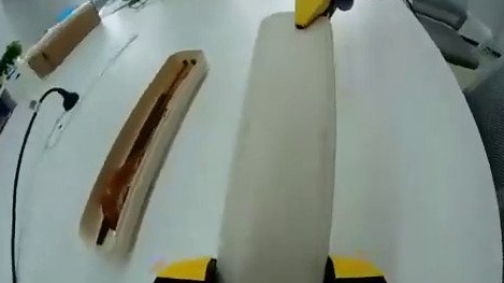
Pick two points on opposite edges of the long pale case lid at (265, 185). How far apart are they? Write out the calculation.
Physical span ≈ 5.2 cm
Opposite edges: (228, 183), (333, 191)
Span in pixels = sqrt((333 - 228)^2 + (191 - 183)^2) = 105 px
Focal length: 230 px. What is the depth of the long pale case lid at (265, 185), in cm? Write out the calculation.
Depth = focal length * physical span / span in pixels = 230 * 5.2 / 105 = 11.4 cm
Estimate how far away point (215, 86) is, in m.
0.24
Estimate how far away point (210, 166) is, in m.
0.19
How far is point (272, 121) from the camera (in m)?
0.12
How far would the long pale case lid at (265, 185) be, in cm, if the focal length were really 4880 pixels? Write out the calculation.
Depth = focal length * physical span / span in pixels = 4880 * 5.2 / 105 = 241.7 cm
